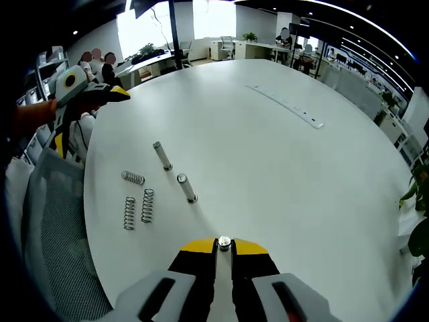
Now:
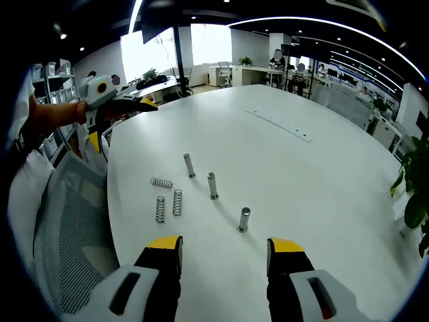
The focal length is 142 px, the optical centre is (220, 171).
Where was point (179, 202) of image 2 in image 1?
[150, 204]
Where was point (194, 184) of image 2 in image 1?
[170, 179]
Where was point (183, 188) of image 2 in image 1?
[156, 185]
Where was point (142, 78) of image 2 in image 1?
[139, 53]
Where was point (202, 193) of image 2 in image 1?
[178, 193]
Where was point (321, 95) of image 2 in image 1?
[329, 78]
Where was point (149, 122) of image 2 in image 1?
[135, 99]
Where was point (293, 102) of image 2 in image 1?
[299, 80]
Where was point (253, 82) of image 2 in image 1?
[256, 57]
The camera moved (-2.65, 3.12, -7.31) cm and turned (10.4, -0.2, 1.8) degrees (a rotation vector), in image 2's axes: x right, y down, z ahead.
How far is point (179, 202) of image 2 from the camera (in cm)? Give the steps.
In image 1: (150, 204)
Lens distortion: too large to triangulate
Depth ≈ 25.5 cm
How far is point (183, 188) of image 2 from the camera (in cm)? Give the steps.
In image 1: (156, 185)
Lens distortion: too large to triangulate
Depth ≈ 28.6 cm
